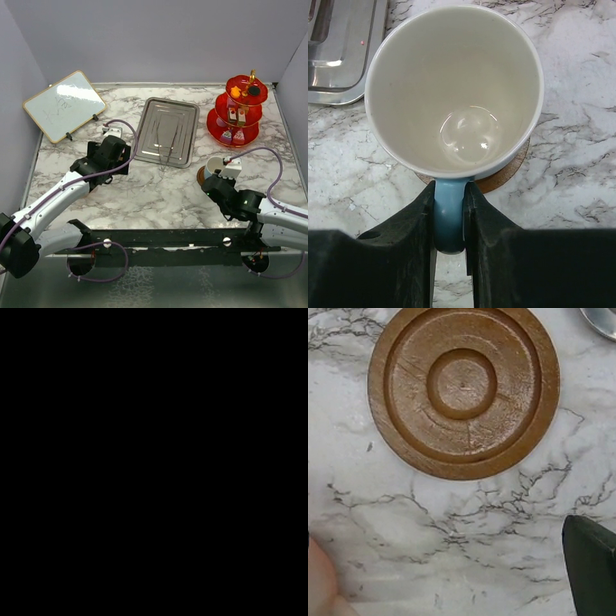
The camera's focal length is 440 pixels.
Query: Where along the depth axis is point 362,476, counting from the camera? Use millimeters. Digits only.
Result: 271
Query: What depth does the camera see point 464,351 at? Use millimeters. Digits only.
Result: 252
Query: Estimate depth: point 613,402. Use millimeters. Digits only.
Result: 249
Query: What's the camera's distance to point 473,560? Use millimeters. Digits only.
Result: 265
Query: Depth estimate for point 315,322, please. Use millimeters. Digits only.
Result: 269
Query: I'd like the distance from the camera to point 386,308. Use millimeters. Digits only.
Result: 263
